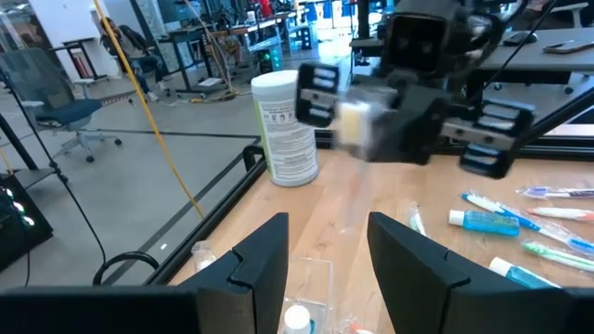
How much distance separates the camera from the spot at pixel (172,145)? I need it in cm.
I'd estimate 315.3 cm.
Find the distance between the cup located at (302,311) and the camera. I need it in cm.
It's 26.9 cm away.
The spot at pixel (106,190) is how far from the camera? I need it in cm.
That's 248.8 cm.
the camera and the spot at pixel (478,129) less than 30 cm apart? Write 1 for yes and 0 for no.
1
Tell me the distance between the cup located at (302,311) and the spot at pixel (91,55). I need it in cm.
approx 707.0 cm
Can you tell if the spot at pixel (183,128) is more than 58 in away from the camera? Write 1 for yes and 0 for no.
1
